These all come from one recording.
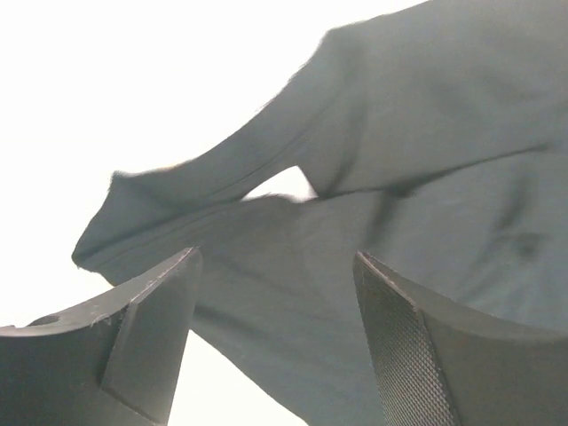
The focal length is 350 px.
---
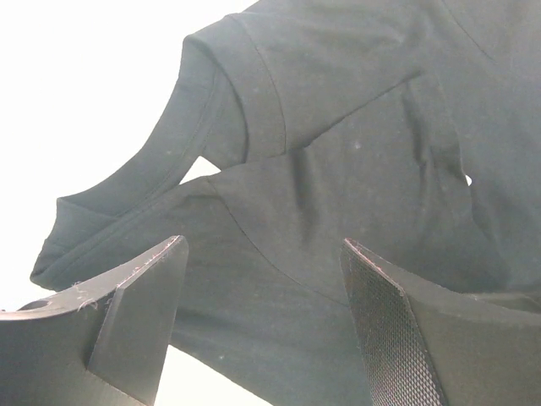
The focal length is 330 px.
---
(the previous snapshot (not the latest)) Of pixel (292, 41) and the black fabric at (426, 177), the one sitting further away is the black fabric at (426, 177).
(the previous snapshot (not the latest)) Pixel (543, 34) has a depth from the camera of 19 cm.
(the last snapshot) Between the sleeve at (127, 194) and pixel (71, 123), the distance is 5 cm.
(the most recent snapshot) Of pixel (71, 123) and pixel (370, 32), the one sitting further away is pixel (370, 32).
